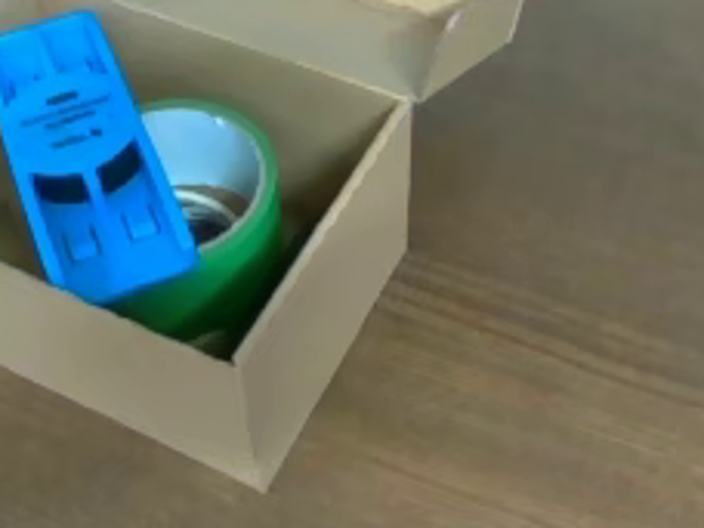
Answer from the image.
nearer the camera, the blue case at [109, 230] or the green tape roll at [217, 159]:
The blue case
